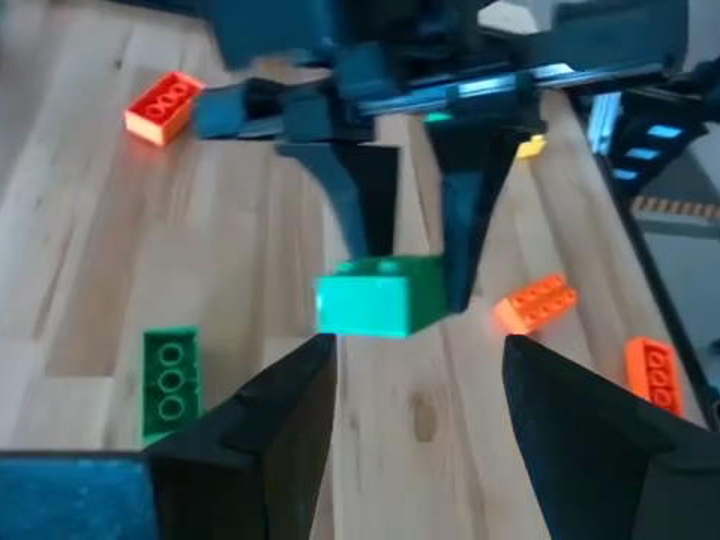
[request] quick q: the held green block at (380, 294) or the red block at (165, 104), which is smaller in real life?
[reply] The held green block.
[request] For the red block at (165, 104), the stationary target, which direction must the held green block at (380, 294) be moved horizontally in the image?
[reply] Left.
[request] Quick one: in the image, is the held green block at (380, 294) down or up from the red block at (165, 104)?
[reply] Down.
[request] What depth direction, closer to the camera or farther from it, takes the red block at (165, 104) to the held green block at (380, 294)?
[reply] Closer.
